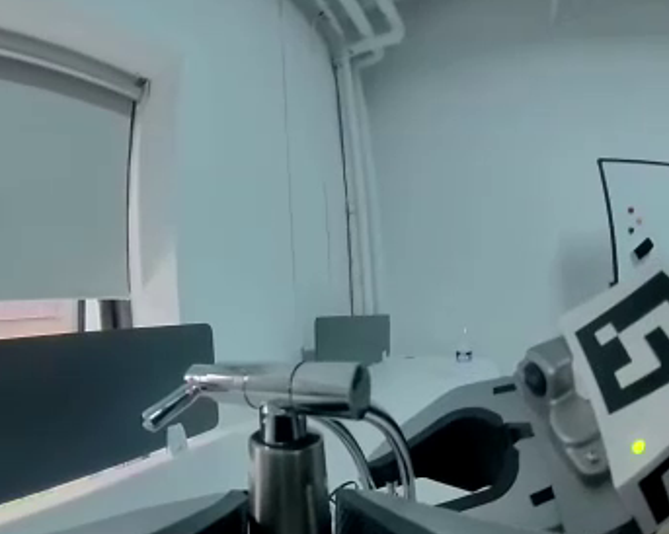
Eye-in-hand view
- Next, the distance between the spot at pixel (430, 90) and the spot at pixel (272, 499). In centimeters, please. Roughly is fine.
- 227 cm
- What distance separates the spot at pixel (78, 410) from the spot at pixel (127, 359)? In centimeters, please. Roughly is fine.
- 12 cm
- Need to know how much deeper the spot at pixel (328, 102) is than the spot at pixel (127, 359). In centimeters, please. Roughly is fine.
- 127 cm
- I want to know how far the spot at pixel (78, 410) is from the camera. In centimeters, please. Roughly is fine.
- 32 cm
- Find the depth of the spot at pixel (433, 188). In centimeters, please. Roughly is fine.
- 177 cm
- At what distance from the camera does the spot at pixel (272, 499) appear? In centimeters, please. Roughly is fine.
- 7 cm
